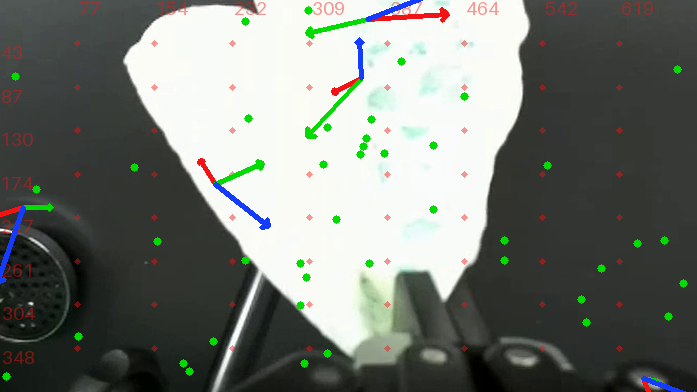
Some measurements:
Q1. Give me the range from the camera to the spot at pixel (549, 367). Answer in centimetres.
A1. 12.7 centimetres

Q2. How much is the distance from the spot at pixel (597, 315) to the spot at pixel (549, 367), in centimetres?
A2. 45.7 centimetres

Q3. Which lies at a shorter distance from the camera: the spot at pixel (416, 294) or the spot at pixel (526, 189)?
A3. the spot at pixel (416, 294)

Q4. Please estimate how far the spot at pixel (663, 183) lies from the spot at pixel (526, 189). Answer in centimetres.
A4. 8.8 centimetres

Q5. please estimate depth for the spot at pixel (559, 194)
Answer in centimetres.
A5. 53.2 centimetres

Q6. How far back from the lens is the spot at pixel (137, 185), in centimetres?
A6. 55.1 centimetres

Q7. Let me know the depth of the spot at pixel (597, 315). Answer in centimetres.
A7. 55.7 centimetres

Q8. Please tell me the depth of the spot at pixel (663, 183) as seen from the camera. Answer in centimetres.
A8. 52.5 centimetres

